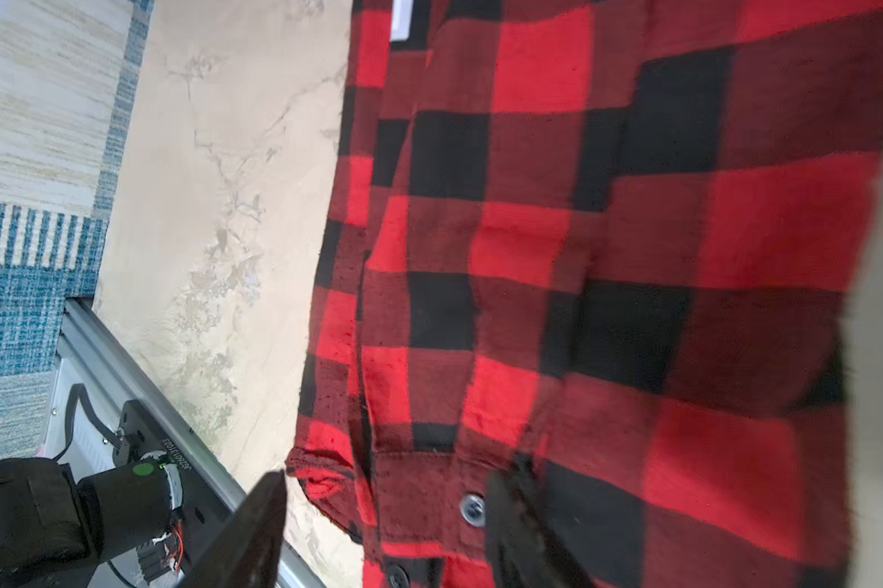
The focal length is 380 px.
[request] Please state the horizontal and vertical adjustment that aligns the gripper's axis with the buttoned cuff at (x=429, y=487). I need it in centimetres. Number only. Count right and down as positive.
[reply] 2.3, 7.5
